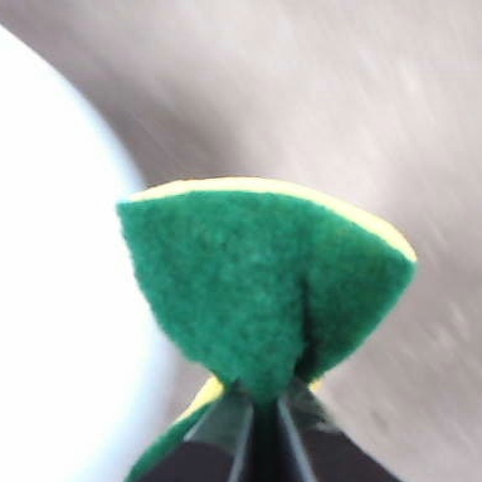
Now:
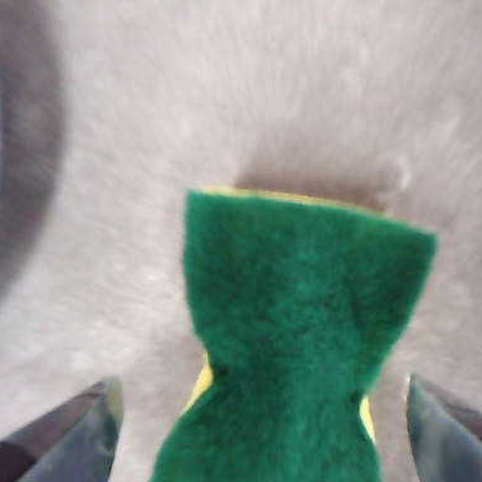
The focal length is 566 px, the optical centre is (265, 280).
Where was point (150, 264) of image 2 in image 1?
hidden
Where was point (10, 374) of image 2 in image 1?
[155, 398]
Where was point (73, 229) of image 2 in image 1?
hidden
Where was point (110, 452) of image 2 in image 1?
on the gripper
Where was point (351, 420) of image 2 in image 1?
moved
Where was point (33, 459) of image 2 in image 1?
on the gripper
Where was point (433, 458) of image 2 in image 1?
on the gripper
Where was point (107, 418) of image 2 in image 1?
on the gripper
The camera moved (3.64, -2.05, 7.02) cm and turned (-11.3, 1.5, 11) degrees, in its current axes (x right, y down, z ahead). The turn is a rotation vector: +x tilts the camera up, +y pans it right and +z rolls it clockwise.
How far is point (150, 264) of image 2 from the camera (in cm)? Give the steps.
Match in image 1: hidden, so can't triangulate
Depth: about 19.2 cm
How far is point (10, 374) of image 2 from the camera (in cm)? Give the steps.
Match in image 1: (155, 398)
Lens distortion: small
Corrected for the turn = (155, 398) rotated by (11.3, -1.5, -11) degrees = (156, 305)
Parallax in x = 156 - 10 = 146 px
Pixels from centre = 156 - 265 = -109 px
Depth = (focal length * move right - pixels from centre * move ahead) / parallax = (566 * 3.64 - (-109) * 7.02) / 146 = (2060.24 - (-765.18)) / 146 = 2825.42 / 146 = 19.4 cm
